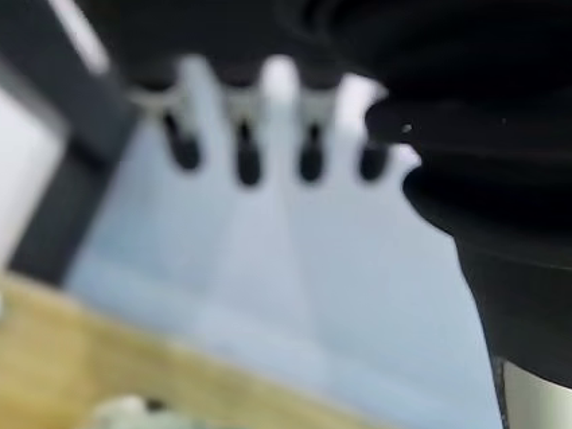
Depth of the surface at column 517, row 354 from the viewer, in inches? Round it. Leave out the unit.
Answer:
3
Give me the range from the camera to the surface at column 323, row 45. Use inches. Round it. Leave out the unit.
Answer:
3
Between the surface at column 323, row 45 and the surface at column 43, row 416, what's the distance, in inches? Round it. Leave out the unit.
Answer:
8
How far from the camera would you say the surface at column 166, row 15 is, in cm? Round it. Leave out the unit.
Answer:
9
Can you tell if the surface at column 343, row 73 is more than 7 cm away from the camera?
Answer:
yep
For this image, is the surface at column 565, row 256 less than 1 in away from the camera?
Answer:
nope
